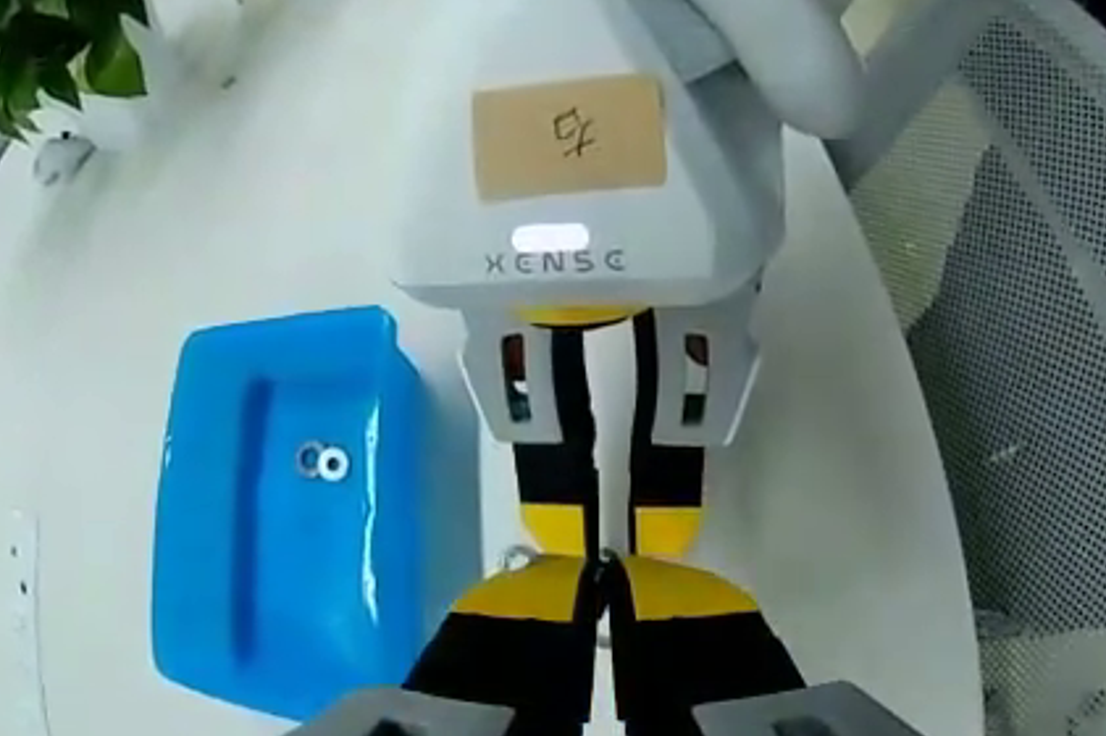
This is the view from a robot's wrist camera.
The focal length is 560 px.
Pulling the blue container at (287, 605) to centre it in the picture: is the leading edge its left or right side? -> right
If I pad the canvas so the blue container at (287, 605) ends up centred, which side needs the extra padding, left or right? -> left
